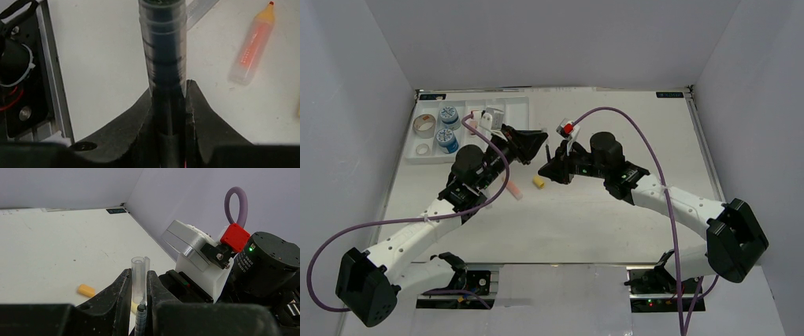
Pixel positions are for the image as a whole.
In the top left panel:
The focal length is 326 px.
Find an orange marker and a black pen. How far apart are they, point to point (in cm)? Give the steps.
Orange marker: pixel (253, 44), depth: about 35.8 cm
Black pen: pixel (164, 71), depth: about 8.1 cm
Difference in the image plane: about 7.8 cm
Depth difference = 35.8 - 8.1 = 27.7 cm
Distance = sqrt(difference in the image plane^2 + depth difference^2) = sqrt(7.8^2 + 27.7^2) = 28.8 cm
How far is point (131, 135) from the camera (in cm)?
8.4
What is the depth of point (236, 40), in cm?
38.0
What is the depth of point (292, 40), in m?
0.36
